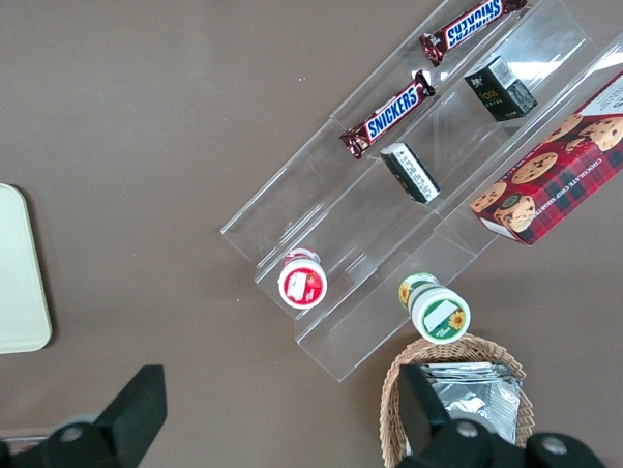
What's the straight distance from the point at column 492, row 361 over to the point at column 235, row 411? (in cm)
Approximately 39.7cm.

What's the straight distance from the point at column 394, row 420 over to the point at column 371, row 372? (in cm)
Approximately 7.6cm.

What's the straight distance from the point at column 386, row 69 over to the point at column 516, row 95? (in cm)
Approximately 19.1cm.

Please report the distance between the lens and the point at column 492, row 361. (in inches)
Maybe 23.8in.

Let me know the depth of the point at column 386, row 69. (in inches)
22.4in, roughly.

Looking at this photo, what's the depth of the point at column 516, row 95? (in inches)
Maybe 17.3in.

